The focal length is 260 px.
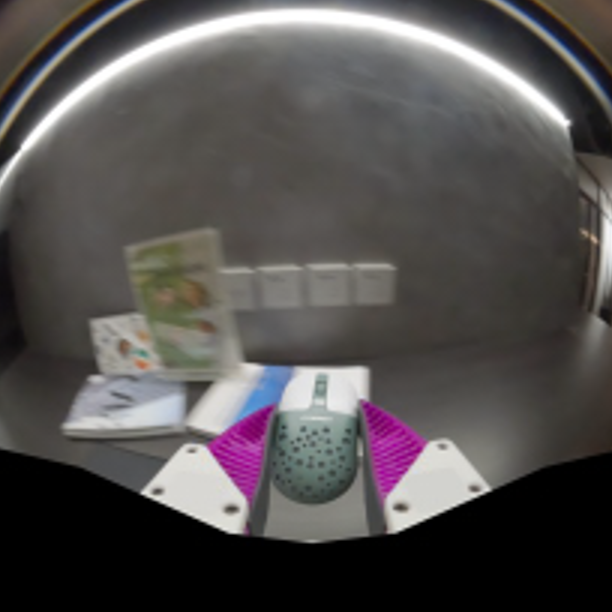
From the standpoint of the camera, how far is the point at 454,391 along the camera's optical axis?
50.5 centimetres

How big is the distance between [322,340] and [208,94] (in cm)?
68.5

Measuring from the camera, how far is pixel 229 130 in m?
0.471

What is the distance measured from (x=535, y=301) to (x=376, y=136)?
2.505ft

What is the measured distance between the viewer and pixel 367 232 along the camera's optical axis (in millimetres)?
571

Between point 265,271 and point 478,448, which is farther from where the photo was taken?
point 265,271

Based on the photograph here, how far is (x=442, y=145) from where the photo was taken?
1.620 ft

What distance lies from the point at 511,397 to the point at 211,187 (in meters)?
0.842

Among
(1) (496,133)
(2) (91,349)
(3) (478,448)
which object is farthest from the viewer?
(2) (91,349)

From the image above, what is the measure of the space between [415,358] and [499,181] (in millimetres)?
569

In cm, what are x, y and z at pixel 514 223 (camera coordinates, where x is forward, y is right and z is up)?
(56.1, 61.7, 24.6)

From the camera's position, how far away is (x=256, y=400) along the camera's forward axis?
1.619 feet

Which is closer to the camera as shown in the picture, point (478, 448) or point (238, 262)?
point (478, 448)

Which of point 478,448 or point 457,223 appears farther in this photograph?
point 457,223

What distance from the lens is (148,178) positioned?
492mm

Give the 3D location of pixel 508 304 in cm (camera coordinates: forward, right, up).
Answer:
(64.9, 64.3, 0.4)

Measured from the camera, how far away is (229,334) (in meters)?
0.548

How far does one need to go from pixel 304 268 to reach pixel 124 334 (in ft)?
1.699

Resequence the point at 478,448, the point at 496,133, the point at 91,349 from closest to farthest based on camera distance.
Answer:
the point at 478,448 < the point at 496,133 < the point at 91,349

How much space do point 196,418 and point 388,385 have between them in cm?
41.6

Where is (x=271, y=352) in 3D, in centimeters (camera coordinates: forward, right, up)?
(66.6, -8.9, -11.9)

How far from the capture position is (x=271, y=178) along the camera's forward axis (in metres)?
0.520

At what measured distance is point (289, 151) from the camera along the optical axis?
1.638 ft
